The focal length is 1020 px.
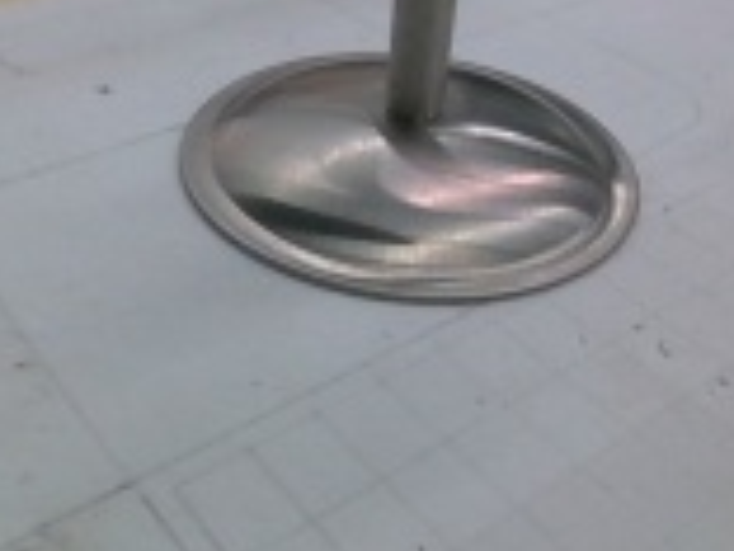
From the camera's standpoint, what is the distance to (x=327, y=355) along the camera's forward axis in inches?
10.31

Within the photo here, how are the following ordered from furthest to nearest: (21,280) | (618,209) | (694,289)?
(618,209), (694,289), (21,280)

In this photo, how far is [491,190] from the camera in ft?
1.037

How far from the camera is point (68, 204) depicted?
0.304m

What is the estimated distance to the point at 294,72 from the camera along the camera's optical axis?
0.364 m

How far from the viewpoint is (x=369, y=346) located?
26.5cm

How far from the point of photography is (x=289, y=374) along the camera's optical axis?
0.256m

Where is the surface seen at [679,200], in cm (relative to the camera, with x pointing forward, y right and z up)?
(33.3, 10.0, 2.5)

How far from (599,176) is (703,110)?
77mm

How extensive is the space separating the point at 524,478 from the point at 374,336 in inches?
2.18

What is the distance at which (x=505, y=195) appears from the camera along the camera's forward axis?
31.4 centimetres

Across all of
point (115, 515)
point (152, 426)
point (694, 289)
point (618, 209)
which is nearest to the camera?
point (115, 515)

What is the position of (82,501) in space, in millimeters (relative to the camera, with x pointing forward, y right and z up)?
(219, -61, -48)

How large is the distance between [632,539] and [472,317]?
2.93 inches

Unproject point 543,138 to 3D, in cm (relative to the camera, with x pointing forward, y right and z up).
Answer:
(34.1, 5.8, 4.6)

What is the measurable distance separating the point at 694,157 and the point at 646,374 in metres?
0.118

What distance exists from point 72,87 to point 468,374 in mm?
191

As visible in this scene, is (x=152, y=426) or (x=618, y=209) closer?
(x=152, y=426)

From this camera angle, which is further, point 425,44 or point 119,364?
point 425,44

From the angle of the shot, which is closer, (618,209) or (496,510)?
(496,510)

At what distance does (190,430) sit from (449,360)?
2.69 inches

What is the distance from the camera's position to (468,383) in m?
0.258

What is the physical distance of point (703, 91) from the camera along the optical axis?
0.395m
